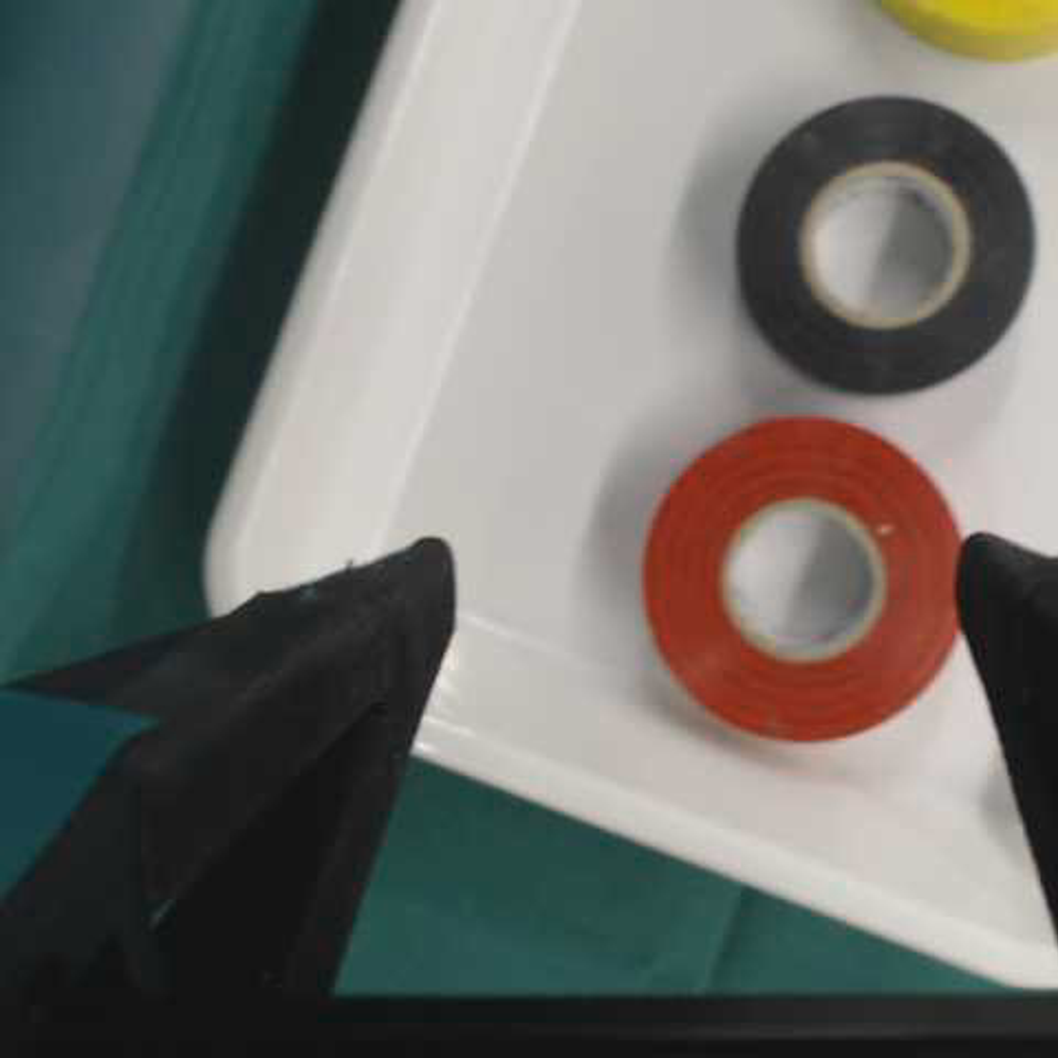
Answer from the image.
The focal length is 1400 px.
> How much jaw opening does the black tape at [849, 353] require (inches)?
2.6 inches.
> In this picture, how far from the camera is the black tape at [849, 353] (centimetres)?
31.3 centimetres.
